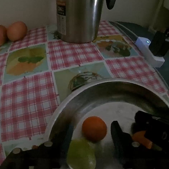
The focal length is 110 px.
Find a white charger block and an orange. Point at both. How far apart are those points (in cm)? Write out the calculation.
White charger block: at (156, 61), depth ~ 25.8 cm
Orange: at (94, 128), depth ~ 14.1 cm
Offset across the image ~ 22.4 cm
Depth offset = 25.8 - 14.1 = 11.7 cm
Straight-line distance = sqrt(offset across the image**2 + depth offset**2) = sqrt(22.4**2 + 11.7**2) = 25.3 cm
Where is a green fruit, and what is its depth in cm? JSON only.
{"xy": [80, 158], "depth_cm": 11.7}
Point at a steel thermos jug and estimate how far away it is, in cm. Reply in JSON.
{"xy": [79, 5], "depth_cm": 19.6}
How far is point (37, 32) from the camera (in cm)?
30.7
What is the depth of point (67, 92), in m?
0.199
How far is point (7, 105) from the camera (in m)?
0.169
